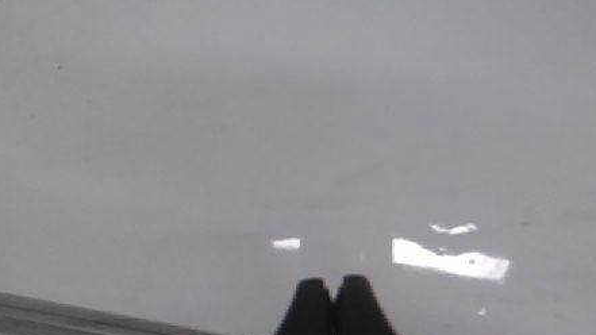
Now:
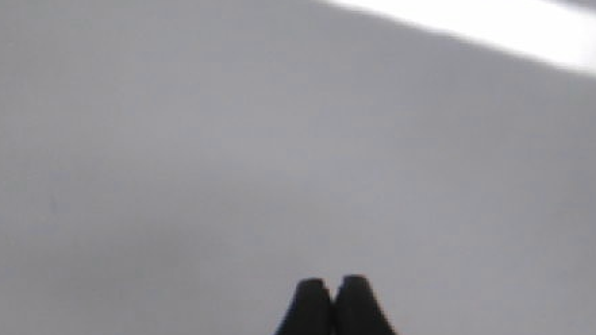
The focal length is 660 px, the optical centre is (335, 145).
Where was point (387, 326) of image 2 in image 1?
on the gripper
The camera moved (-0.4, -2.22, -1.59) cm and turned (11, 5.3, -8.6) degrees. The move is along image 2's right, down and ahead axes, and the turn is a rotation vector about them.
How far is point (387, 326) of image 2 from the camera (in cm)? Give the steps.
In image 1: it moves with the camera, so can't triangulate
Depth by eye ≈ 9.5 cm
